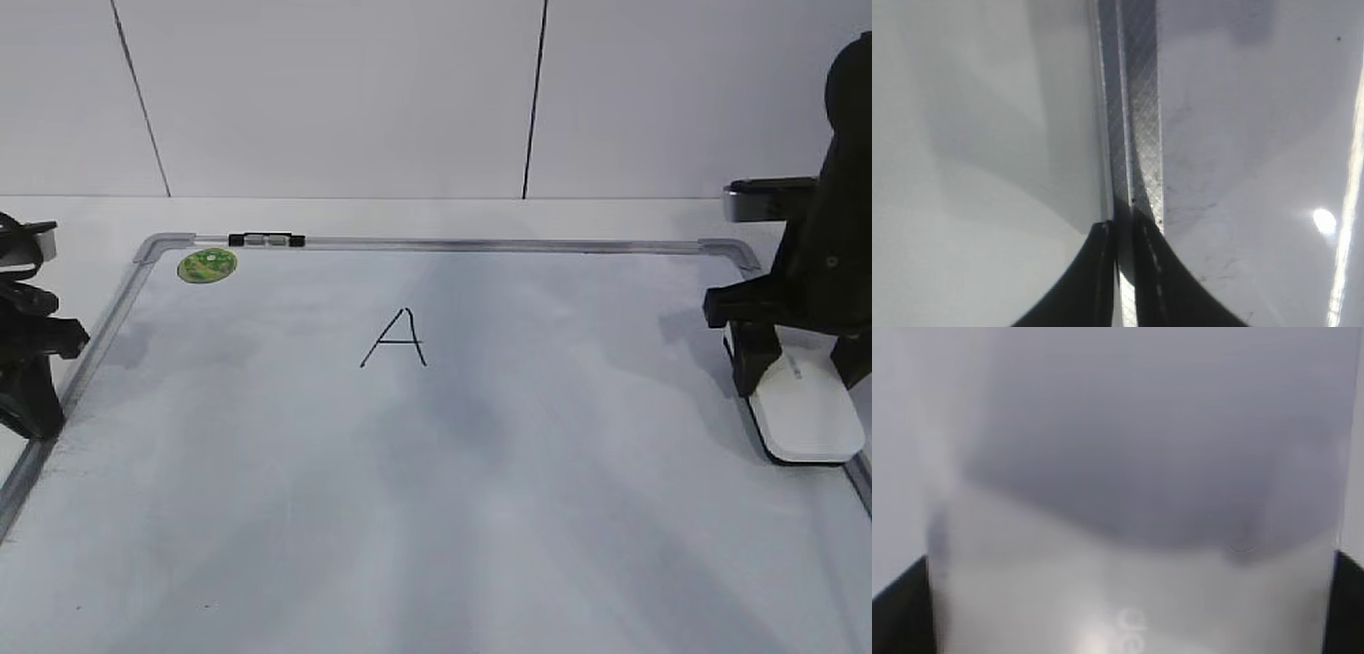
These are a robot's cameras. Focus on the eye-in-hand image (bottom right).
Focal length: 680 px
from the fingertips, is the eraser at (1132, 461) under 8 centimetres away Yep
